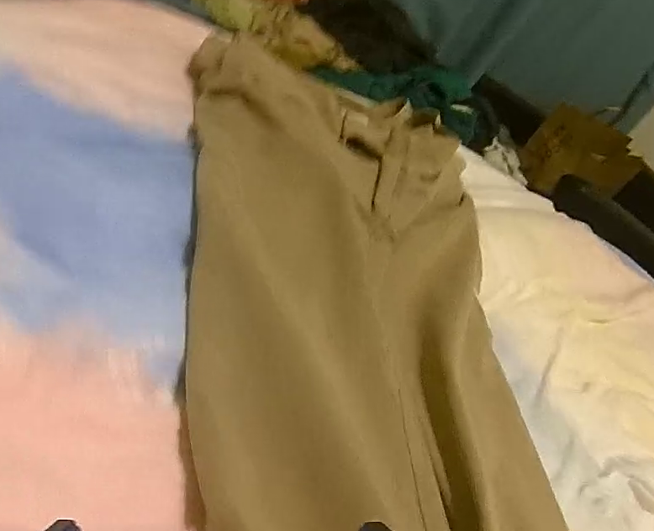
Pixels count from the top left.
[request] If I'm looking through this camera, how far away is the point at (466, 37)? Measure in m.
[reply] ~1.715m.
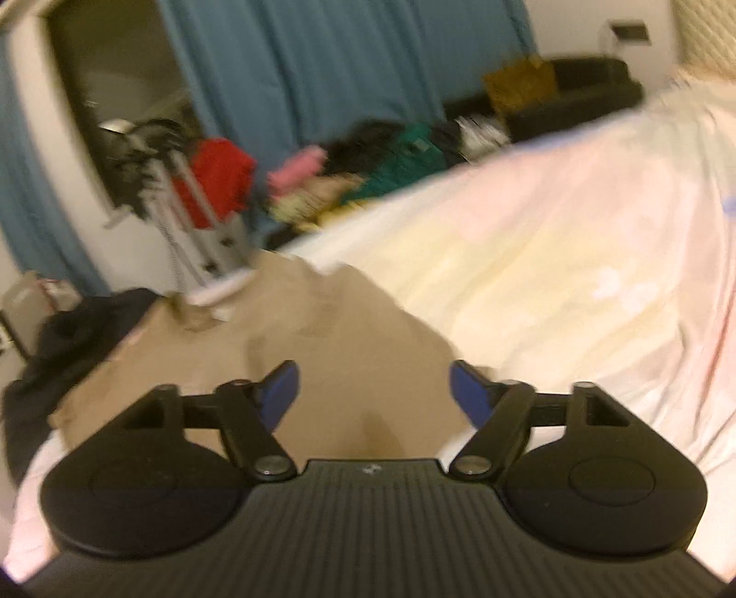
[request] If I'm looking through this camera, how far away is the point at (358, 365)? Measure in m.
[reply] ~0.270m.
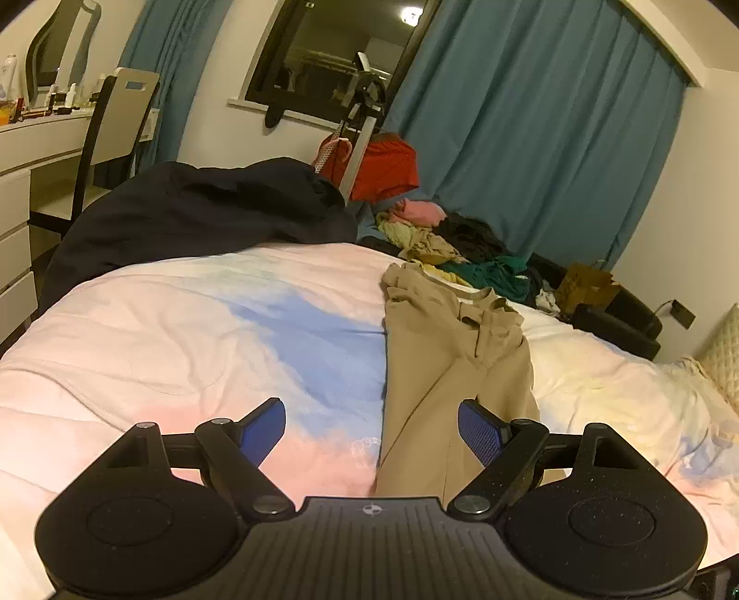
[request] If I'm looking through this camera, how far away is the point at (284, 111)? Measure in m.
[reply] ~1.402m.
